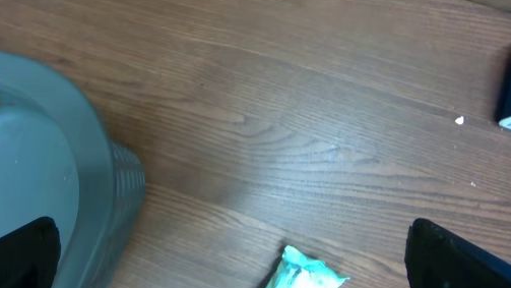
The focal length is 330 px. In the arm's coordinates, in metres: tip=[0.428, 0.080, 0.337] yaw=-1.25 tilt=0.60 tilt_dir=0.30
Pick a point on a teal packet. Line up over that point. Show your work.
Teal packet: at (304, 282)
Spot straight below the gripper: (222, 184)
Offset right in the picture ≈ 0.097 m
Offset up in the picture ≈ -0.110 m
Picture right, in the arm's axes = (cos(yaw), sin(yaw)) = (cos(-1.25), sin(-1.25)) = (0.315, -0.949)
Picture up, in the arm's axes = (-sin(yaw), cos(yaw)) = (0.949, 0.315)
Move = offset right × picture right + offset up × picture up = 0.097 × (0.315, -0.949) + (-0.110) × (0.949, 0.315) = (-0.074, -0.127) m
Target = tip + move = (0.428, 0.080) + (-0.074, -0.127) = (0.354, -0.047) m
Length of the move = √((-0.074)² + (-0.127)²) = 0.147 m
Lined up already (within 0.02 m)? 0.147 ≥ 0.02, so no
